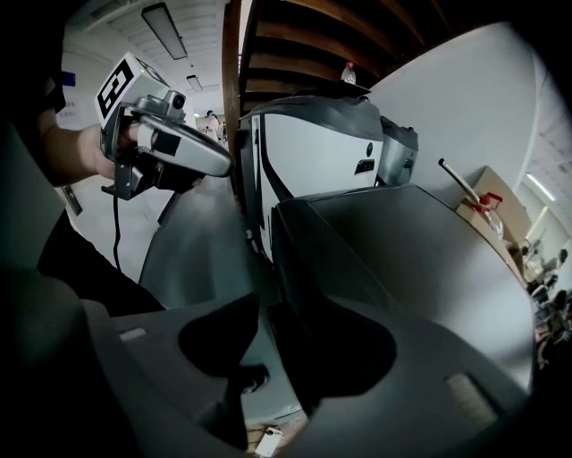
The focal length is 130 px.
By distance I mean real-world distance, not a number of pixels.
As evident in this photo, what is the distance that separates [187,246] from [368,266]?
163.5 cm

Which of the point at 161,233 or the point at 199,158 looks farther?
the point at 161,233

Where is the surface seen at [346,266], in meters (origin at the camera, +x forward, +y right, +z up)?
(0.135, 0.065, -0.041)

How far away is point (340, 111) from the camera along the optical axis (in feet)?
0.973

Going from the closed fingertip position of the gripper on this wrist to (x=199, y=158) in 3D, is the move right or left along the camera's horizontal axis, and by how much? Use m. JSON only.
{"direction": "left", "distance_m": 0.076}

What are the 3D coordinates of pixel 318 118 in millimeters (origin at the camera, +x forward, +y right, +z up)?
(307, 90, 305)

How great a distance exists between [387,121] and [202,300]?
1.916m

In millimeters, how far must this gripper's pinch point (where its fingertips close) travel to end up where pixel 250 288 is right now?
1016

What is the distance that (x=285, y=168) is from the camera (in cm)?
45.6

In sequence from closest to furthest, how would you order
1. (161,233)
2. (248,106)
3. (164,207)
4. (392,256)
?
1. (392,256)
2. (248,106)
3. (161,233)
4. (164,207)

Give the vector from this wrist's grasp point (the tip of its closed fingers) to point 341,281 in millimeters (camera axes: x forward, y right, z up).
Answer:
(14, 61, 1)

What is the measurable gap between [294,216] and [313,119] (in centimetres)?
31.4

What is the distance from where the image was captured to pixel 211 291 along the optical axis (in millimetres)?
939

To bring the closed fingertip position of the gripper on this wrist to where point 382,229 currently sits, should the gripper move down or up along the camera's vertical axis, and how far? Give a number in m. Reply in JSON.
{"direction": "up", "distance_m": 0.051}

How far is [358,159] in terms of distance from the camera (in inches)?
15.91

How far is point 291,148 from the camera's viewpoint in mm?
398

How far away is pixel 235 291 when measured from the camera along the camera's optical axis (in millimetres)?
960

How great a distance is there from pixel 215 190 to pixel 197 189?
45.2 centimetres

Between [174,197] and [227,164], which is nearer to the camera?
[227,164]

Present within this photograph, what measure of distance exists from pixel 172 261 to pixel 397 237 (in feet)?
5.390

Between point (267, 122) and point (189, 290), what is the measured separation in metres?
1.269

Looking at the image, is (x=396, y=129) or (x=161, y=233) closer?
(x=396, y=129)

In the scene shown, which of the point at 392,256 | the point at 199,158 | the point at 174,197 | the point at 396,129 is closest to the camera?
the point at 199,158

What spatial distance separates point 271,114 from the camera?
379 millimetres

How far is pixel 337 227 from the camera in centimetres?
18.3

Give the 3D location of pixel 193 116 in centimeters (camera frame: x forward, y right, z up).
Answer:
(312.5, -306.1, 367.7)

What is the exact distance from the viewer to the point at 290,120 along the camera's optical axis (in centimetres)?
34.4
